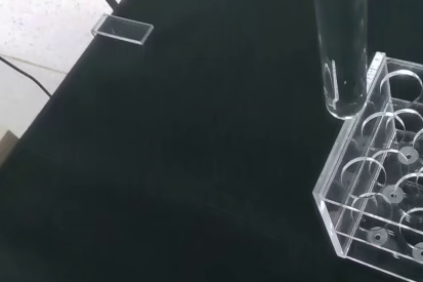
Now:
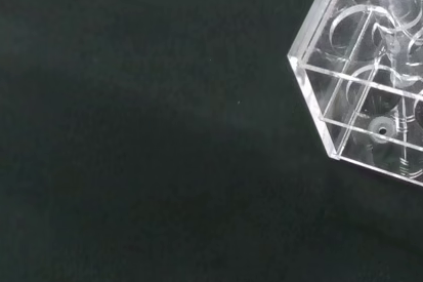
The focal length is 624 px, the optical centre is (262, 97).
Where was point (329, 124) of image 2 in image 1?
[338, 234]
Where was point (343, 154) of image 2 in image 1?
[348, 254]
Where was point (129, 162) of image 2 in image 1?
[181, 259]
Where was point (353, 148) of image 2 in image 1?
[355, 250]
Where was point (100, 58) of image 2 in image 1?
[155, 174]
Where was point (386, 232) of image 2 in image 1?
out of view
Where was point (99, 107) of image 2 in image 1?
[156, 214]
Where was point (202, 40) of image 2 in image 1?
[236, 161]
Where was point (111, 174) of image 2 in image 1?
[167, 269]
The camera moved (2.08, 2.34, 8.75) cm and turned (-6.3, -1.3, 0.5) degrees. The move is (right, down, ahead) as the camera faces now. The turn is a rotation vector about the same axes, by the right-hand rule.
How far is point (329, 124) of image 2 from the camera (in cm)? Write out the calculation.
Same point in image 1: (338, 234)
Lens distortion: small
Corrected for the turn = (338, 234) rotated by (6.3, 1.3, -0.5) degrees = (352, 163)
Parallax in y = 163 − 124 = 39 px
Pixels from centre = 163 − 97 = 66 px
Depth = (focal length × move down − pixels from centre × move ahead) ÷ parallax = (624 × 2.34 − 66 × 8.75) ÷ 39 = (1460.16 − 577.5) ÷ 39 = 882.66 ÷ 39 = 22.6 cm
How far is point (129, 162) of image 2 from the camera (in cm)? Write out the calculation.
Same point in image 1: (181, 259)
Lens distortion: small
Corrected for the turn = (181, 259) rotated by (6.3, 1.3, -0.5) degrees = (198, 188)
Parallax in x = 198 − 129 = 69 px
Pixels from centre = 198 − 262 = -64 px
Depth = (focal length × move right − pixels from centre × move ahead) ÷ parallax = (624 × 2.08 − (-64) × 8.75) ÷ 69 = (1297.92 − (-560)) ÷ 69 = 1857.92 ÷ 69 = 26.9 cm
